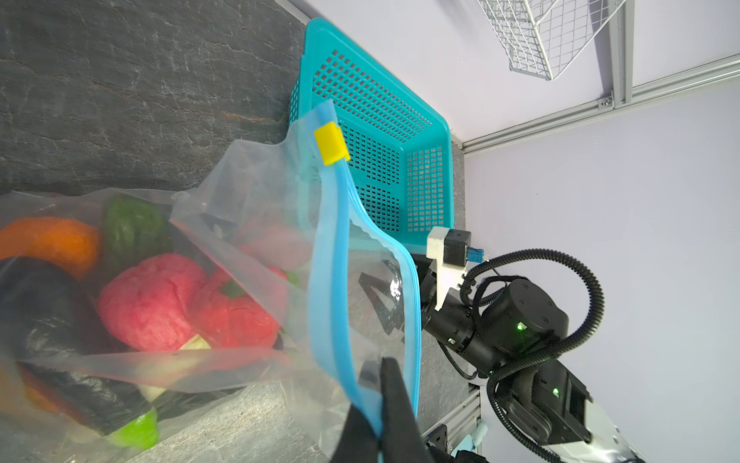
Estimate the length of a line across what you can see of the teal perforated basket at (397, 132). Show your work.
Real span ≈ 37.9 cm
Opposite edges: (304, 45), (453, 223)
Span in the image = √((453 - 304)² + (223 - 45)²) = 232 px
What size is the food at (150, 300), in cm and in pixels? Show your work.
Real span ≈ 6.8 cm
Opposite edges: (101, 290), (188, 308)
Span in the image = √((188 - 101)² + (308 - 290)²) = 89 px
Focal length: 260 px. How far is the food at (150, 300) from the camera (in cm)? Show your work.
Distance = focal length · real span / span in the image = 260 · 6.8 / 89 = 19.9 cm
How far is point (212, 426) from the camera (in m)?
0.29
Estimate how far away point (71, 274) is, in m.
0.20
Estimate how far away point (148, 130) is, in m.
0.27
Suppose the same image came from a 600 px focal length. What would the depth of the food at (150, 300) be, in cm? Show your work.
Distance = focal length · real span / span in the image = 600 · 6.8 / 89 = 45.8 cm
